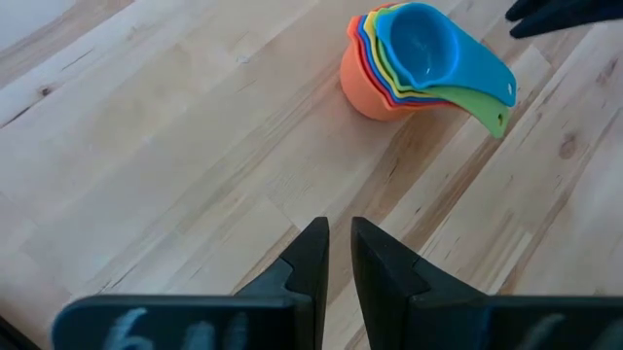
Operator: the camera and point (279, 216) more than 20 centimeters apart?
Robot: yes
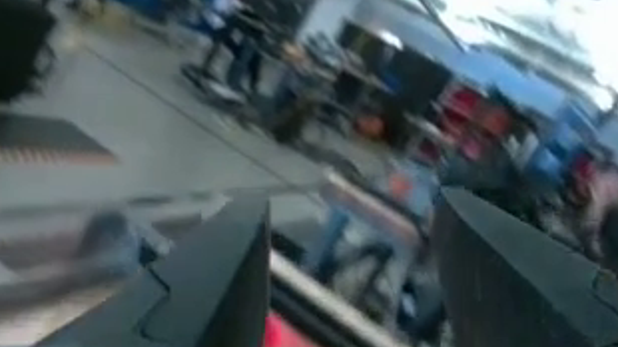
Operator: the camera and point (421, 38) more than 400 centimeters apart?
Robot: yes
